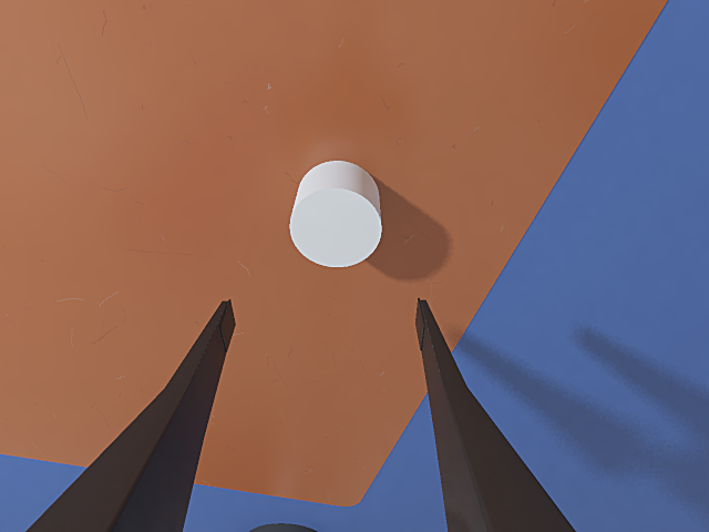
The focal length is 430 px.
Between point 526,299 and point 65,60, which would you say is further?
point 526,299

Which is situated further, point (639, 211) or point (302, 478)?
point (302, 478)

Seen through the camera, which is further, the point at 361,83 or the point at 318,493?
the point at 318,493

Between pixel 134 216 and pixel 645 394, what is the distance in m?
0.367

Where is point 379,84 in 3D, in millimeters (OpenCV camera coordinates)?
(11, -82, 196)

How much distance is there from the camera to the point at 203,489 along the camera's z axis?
41.1cm

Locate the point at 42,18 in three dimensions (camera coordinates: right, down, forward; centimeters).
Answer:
(-13.1, -10.4, 18.2)

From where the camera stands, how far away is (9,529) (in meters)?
0.465

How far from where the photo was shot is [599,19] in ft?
0.591

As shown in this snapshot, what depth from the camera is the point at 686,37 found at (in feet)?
0.604

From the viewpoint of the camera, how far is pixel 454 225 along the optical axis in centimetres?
23.8

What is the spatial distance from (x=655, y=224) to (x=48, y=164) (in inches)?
12.68

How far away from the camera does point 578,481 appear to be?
39.5 centimetres

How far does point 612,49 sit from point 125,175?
0.775ft

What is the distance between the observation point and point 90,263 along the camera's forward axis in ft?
0.841

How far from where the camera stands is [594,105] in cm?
20.0

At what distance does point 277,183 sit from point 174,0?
0.088 metres
